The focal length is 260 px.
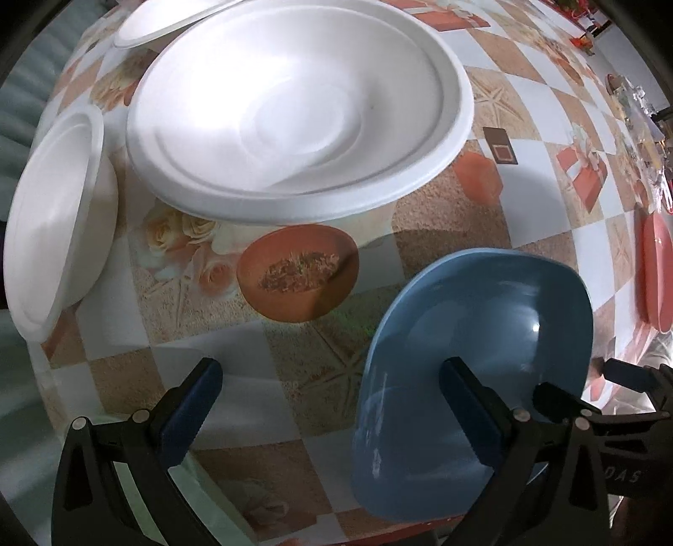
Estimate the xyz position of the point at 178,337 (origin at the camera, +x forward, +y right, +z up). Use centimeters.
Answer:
(11.4, -7.7, -2.7)

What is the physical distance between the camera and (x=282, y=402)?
0.116 m

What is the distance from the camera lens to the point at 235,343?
11.5 centimetres

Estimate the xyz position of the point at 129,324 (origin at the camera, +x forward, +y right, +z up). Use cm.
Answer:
(11.3, -11.3, -2.2)

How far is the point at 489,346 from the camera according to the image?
117mm

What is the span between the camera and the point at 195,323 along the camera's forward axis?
0.115 metres

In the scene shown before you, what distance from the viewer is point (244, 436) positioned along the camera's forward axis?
115 millimetres

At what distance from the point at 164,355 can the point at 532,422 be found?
16.2 cm

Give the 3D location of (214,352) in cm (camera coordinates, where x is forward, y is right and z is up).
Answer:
(11.5, -5.6, -3.3)

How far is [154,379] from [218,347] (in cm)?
4.9

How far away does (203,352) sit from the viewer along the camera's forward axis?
0.115 metres

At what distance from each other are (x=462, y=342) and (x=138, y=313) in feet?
0.565

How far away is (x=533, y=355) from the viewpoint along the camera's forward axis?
0.118 m

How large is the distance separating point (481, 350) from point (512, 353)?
25mm

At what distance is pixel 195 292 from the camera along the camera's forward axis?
4.51 inches

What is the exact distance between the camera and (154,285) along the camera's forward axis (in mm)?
114
